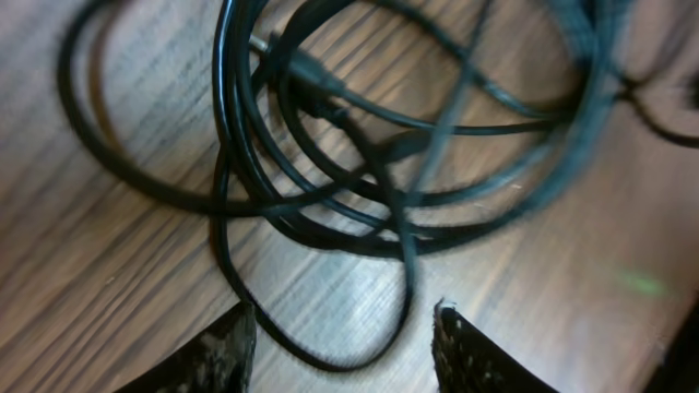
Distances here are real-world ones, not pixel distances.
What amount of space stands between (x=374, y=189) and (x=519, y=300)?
0.12m

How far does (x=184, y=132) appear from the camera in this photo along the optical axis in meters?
0.13

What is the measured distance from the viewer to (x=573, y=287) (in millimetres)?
229

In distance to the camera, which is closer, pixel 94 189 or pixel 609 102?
pixel 94 189

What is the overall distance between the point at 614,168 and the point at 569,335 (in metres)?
0.11

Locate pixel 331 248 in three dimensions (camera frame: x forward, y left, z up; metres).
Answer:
(0.158, 0.008, -0.023)

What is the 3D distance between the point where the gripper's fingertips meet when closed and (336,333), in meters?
0.08

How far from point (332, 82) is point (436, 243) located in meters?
0.09

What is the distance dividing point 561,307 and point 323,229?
0.17 m

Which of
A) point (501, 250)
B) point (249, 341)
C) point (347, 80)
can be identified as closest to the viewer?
point (249, 341)

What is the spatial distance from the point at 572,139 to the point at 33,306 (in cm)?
26.5

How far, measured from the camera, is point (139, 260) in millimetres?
129

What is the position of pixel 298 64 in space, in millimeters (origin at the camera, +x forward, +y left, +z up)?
(141, 21, 53)

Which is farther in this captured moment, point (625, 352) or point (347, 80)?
point (625, 352)

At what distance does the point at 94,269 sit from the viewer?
0.12m

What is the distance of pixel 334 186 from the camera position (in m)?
0.15

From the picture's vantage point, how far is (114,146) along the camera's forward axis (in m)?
0.12

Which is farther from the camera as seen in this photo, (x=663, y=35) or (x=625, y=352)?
(x=625, y=352)

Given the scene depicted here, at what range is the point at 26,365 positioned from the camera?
0.12m

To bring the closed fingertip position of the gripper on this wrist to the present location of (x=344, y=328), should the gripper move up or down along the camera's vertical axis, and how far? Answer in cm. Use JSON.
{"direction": "down", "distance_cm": 2.8}

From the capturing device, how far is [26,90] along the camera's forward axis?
110 mm

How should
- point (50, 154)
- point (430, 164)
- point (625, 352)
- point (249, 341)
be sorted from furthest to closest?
point (625, 352) → point (430, 164) → point (50, 154) → point (249, 341)

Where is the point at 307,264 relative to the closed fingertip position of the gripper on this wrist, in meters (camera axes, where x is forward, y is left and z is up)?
(0.060, 0.018, 0.004)

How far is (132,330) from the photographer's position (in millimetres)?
132

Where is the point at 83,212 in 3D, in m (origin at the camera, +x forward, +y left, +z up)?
(0.121, 0.092, -0.005)

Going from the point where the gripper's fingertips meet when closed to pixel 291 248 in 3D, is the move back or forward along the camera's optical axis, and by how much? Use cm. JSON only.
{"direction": "forward", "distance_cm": 5.6}

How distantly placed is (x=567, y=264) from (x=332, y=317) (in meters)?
0.16
